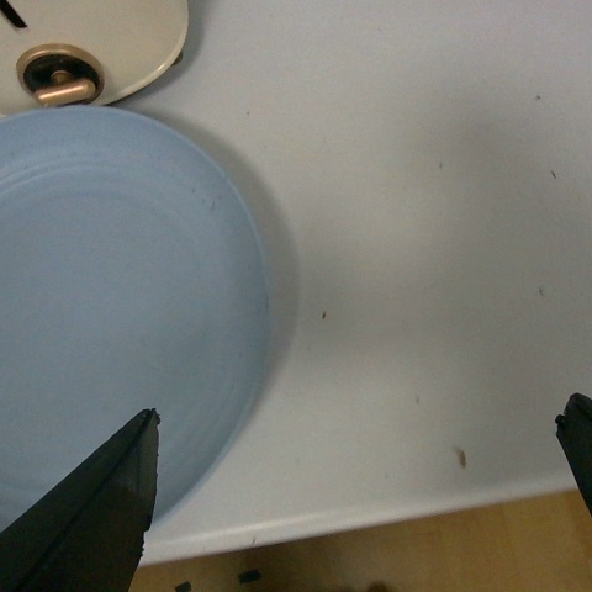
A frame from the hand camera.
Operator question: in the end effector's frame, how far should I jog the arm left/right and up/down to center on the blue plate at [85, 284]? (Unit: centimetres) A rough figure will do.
12 left, 5 down

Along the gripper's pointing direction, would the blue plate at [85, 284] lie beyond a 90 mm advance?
yes

